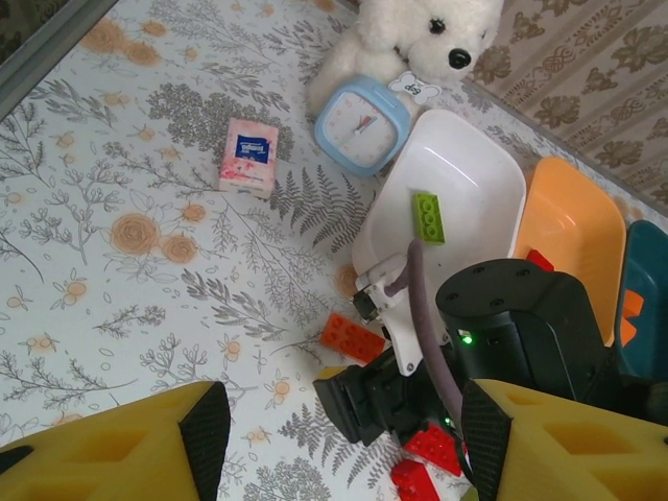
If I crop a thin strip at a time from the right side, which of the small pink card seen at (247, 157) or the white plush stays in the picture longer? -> the small pink card
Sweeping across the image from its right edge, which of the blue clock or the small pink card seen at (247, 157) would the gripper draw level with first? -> the blue clock
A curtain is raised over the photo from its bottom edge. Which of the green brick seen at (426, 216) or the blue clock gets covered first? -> the green brick
